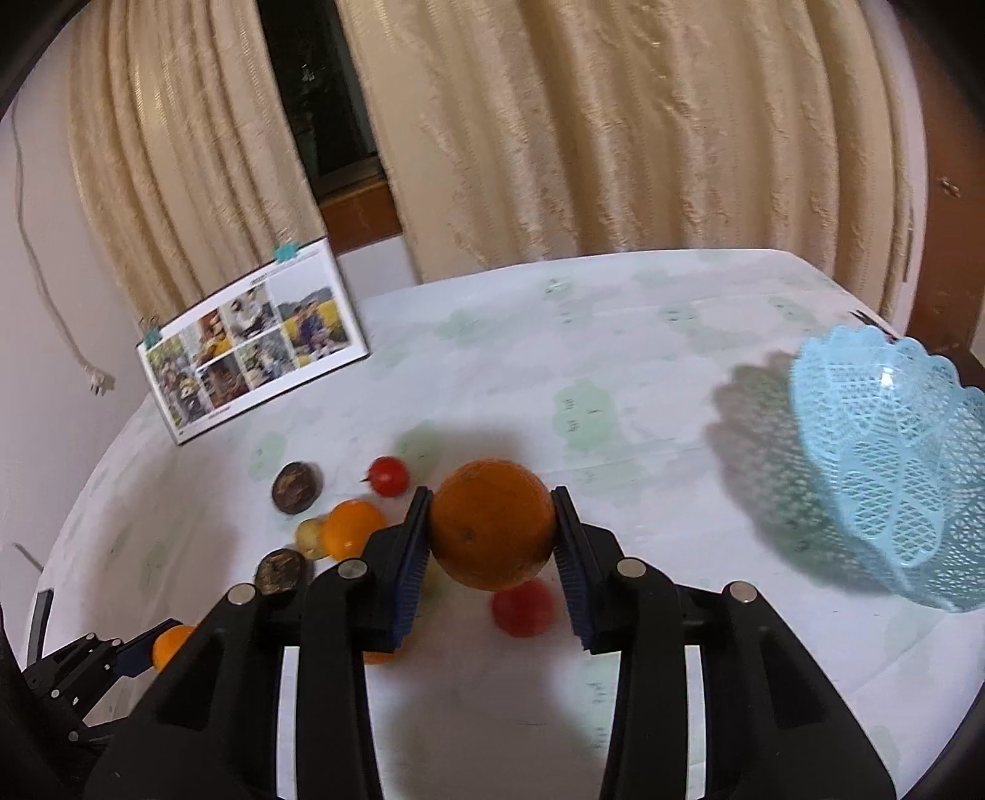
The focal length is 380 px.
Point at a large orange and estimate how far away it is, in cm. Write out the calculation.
Position in the image: (490, 509)
Opposite edges: (431, 524), (554, 526)
Apparent span = √((554 - 431)² + (526 - 524)²) = 123 px
Physical span ≈ 3.4 cm
Distance from the camera = focal length × physical span / apparent span = 380 × 3.4 / 123 = 10.5 cm
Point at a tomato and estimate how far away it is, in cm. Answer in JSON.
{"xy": [521, 609], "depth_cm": 14.1}
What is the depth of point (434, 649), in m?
0.152
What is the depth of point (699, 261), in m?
0.391
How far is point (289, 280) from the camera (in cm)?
35.1
